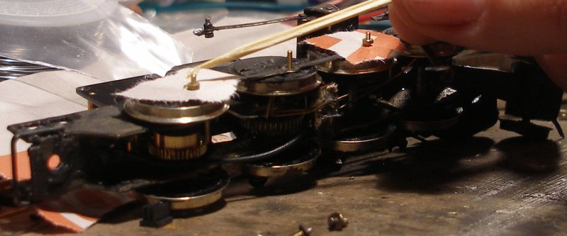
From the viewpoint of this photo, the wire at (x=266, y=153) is twenty centimetres away.
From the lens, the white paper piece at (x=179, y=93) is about nineteen centimetres away.
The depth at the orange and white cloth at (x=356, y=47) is twenty-two centimetres.
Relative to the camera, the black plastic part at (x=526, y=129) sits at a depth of twenty-four centimetres.
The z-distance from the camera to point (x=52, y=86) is twenty-eight centimetres.
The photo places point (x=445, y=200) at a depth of twenty centimetres.
